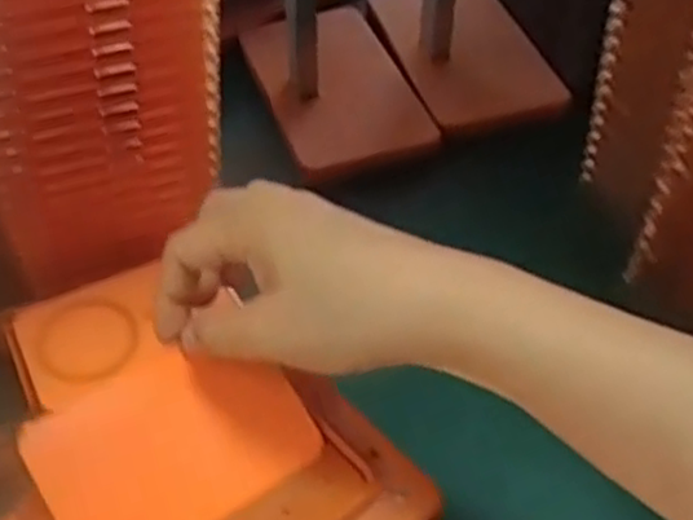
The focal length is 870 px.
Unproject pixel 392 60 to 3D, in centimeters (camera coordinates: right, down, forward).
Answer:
(3.3, -14.8, 64.6)

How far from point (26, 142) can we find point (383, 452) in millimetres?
226

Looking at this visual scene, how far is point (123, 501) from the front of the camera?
34.3 cm

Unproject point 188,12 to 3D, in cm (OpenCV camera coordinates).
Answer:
(-7.8, -12.1, 41.6)

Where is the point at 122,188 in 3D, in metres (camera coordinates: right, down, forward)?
(-0.119, -0.038, 0.449)

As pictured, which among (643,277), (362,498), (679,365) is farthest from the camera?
(643,277)

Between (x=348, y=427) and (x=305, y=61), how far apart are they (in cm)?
30.3

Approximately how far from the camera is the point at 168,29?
41.4cm

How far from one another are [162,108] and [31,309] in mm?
132

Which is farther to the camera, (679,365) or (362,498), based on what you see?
(362,498)

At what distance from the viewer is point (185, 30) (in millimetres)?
421

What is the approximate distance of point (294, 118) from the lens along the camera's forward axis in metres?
0.606

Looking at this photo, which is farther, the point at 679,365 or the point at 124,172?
the point at 124,172

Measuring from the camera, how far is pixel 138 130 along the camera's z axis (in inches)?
17.03

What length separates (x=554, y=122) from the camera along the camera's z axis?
0.616m

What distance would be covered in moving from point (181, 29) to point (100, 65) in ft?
0.149

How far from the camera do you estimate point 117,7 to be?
1.259 feet

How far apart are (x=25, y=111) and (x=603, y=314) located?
27.7cm

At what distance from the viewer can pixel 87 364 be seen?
1.437 feet

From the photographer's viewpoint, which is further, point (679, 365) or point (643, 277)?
point (643, 277)

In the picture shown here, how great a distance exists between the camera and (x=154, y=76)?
1.393 ft

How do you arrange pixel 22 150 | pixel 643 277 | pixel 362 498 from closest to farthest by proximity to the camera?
pixel 362 498 < pixel 22 150 < pixel 643 277

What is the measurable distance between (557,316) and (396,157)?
0.303 metres
